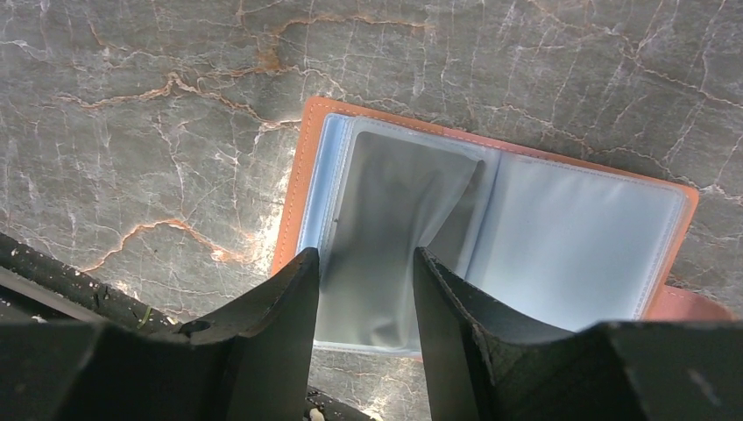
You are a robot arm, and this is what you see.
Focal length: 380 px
With pixel x increasing to the right, is the image centre's x minus the flat brown folding card holder at (578,237)'s x-coordinate positive or negative?
negative
Which image direction, left or right, takes a centred tool away from the flat brown folding card holder at (578,237)?
left
